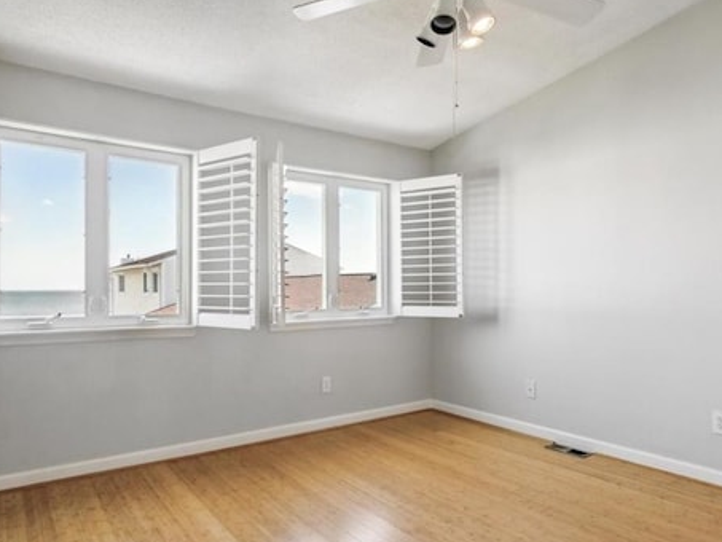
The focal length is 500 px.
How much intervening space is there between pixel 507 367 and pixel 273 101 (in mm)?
2721

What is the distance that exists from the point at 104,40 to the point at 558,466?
12.0 feet

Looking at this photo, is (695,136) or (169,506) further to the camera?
(695,136)

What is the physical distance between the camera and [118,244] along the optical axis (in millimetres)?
3224

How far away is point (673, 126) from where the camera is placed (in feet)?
10.5

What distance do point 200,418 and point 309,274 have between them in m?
1.37

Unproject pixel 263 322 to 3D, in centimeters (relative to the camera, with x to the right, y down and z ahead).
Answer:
(-73, 39, 376)

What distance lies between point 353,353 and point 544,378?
1518mm

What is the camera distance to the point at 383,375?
4429 mm

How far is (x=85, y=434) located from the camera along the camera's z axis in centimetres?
298

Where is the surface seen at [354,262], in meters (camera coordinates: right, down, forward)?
(-0.06, -0.07, 4.37)

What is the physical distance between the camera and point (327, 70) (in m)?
3.33

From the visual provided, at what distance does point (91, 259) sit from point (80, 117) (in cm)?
86

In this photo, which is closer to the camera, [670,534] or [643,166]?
[670,534]

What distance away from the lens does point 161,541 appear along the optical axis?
2222mm

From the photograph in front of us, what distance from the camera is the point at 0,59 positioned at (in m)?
2.81

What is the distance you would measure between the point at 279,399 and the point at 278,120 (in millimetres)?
2123

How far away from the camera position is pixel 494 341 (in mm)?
4193

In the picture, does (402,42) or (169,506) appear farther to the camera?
(402,42)

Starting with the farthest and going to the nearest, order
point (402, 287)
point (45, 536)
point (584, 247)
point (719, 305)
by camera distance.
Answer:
point (402, 287) > point (584, 247) > point (719, 305) > point (45, 536)

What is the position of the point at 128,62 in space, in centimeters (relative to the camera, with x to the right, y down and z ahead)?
(-135, -120, 295)

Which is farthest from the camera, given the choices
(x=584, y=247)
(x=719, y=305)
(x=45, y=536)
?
(x=584, y=247)

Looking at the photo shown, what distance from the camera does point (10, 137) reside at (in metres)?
2.89
